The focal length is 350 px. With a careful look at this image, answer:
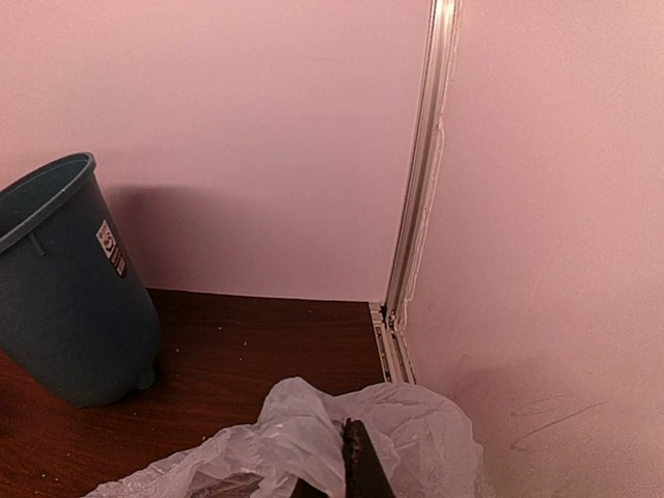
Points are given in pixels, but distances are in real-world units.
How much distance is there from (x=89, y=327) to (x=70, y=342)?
0.032 metres

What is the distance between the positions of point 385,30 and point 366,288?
1.525 ft

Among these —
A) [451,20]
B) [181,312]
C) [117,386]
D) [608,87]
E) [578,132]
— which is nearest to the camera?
[608,87]

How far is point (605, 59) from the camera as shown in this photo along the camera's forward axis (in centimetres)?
17.3

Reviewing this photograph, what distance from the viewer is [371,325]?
0.619 metres

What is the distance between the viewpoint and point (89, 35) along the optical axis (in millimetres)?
421

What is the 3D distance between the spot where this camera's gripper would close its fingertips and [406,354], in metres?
0.538

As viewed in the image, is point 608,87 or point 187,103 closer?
point 608,87

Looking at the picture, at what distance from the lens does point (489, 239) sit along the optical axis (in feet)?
1.183

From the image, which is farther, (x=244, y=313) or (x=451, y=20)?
(x=244, y=313)

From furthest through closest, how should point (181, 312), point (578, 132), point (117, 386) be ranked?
point (181, 312) > point (117, 386) > point (578, 132)

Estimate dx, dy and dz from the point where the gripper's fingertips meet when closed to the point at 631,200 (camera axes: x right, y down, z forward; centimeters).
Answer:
(18.3, -8.3, 7.4)

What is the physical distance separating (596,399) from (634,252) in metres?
0.103

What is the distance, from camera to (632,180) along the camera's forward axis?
164 mm

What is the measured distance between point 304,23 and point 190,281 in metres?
0.507

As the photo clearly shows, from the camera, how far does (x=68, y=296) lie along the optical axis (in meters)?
0.290

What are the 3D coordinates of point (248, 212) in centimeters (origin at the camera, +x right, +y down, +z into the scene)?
(-15.3, -6.0, 59.2)

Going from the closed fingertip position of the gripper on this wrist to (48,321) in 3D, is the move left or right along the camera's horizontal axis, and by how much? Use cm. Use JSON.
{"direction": "left", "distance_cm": 30.8}

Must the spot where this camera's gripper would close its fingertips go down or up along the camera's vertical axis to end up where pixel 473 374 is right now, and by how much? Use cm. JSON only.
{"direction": "down", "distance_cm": 9.2}

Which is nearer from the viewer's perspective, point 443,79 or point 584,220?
point 584,220

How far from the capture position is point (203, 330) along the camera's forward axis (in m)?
0.559

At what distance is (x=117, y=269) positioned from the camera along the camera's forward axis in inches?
13.70

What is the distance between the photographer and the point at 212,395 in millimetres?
443

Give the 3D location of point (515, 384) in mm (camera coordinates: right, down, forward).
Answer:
(167, 129, 284)

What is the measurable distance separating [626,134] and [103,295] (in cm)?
49.4

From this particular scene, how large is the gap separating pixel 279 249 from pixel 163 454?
1.295 ft

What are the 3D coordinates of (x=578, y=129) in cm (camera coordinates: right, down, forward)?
(18.4, -9.0, 21.4)
